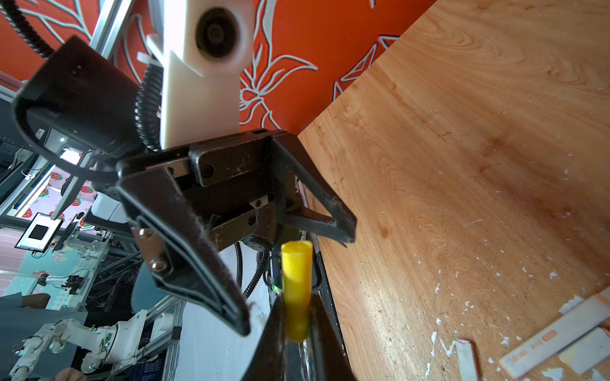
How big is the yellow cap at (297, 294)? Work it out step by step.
Real size ≈ 3.7 cm
Endpoints: (297, 241), (297, 342)
Size in the image = 342 − 241 = 101 px
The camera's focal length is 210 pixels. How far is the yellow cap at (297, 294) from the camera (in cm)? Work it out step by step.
Depth = focal length × real size ÷ size in the image = 210 × 3.7 ÷ 101 = 7.7 cm
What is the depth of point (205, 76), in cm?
11.8
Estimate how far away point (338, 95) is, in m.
0.586
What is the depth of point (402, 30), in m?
0.506
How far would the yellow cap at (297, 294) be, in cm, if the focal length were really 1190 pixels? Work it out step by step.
Depth = focal length × real size ÷ size in the image = 1190 × 3.7 ÷ 101 = 43.6 cm
